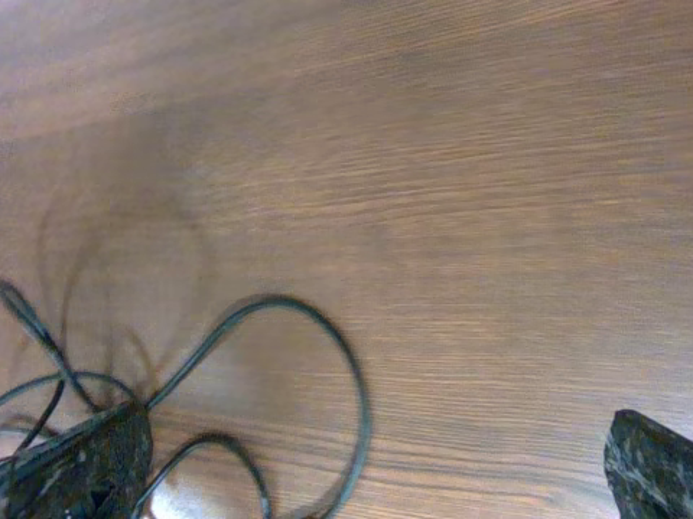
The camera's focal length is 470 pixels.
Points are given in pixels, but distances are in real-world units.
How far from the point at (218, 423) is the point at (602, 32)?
14.0 in.
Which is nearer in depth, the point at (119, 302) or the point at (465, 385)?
The point at (465, 385).
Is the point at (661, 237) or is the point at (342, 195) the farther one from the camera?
The point at (342, 195).
